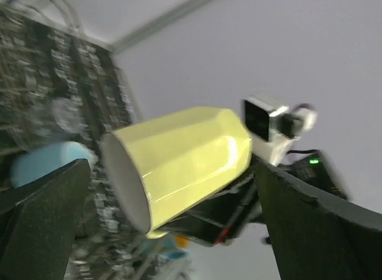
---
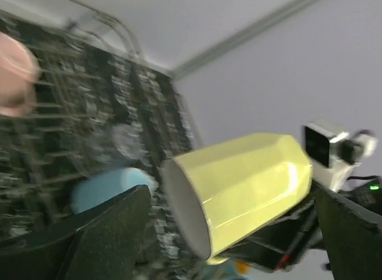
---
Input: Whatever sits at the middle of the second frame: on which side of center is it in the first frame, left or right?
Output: left
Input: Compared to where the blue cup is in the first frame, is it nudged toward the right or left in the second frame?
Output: right
